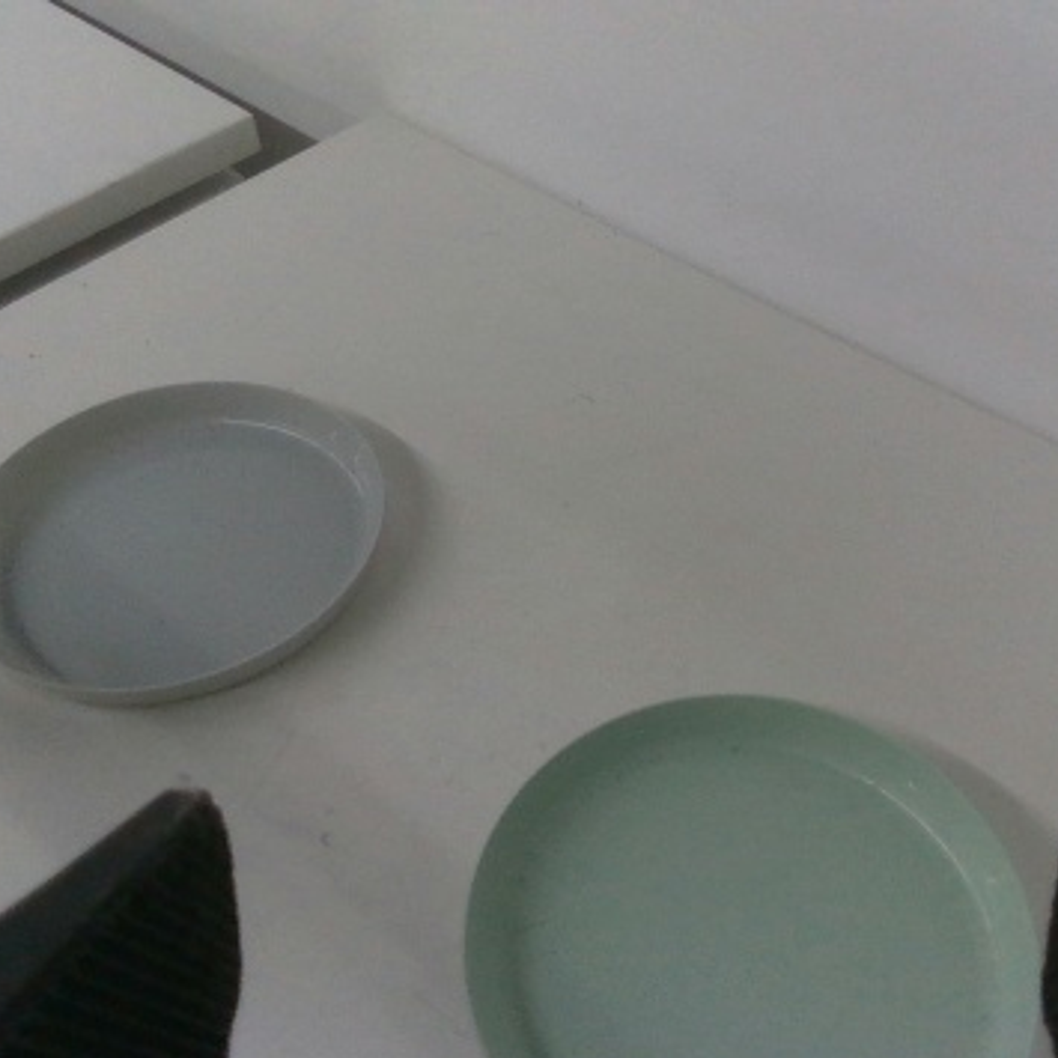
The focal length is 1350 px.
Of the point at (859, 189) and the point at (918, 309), the point at (859, 189) is higher.
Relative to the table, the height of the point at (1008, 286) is 2.9 inches.
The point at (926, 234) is 3.2 inches above the table.
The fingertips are 13.3 inches off the table.
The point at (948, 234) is 3.3 inches above the table.
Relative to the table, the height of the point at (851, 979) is 0.0 inches.
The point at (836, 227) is 2.4 inches above the table.
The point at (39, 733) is 0.0 inches above the table.
